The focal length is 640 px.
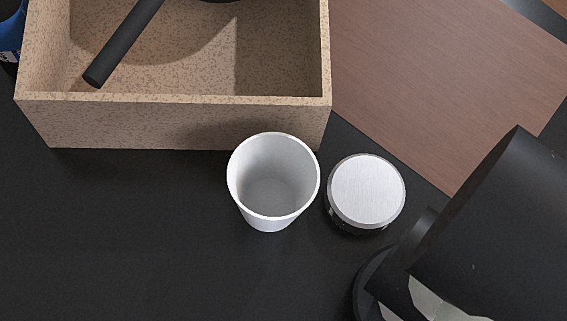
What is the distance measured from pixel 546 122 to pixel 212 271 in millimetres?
430

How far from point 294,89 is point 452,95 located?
19.1 cm

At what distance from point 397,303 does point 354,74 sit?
0.33 m

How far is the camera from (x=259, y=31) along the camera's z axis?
77.4 cm

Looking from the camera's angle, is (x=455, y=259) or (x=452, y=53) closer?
(x=455, y=259)

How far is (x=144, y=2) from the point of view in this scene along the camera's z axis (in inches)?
26.00

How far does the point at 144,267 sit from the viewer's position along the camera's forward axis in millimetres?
668

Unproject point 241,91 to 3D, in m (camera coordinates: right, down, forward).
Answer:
(-0.050, -0.080, 0.743)

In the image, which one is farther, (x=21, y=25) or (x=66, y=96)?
(x=21, y=25)

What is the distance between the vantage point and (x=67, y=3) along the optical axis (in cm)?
73.8

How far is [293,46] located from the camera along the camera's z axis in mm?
769

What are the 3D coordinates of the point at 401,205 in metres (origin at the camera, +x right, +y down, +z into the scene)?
(0.125, 0.048, 0.676)

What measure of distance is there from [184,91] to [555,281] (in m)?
0.54

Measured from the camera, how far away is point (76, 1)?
772 millimetres

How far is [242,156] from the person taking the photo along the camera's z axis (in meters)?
0.63

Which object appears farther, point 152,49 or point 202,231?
point 152,49

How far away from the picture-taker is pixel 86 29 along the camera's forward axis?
0.76 metres
